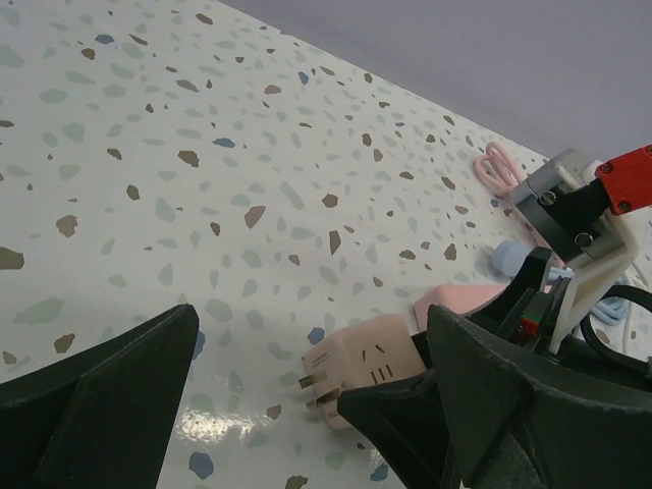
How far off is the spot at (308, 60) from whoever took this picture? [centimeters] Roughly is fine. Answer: 48cm
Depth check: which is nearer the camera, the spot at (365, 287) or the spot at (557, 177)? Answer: the spot at (557, 177)
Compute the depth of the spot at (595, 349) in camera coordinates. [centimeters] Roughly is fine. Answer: 17cm
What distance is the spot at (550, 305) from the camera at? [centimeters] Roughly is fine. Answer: 17cm
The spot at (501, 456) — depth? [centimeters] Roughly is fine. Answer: 9cm
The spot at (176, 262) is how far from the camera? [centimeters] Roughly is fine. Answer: 28cm
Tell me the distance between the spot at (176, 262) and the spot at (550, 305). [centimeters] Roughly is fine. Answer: 24cm
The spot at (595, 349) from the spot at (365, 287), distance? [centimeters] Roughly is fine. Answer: 20cm
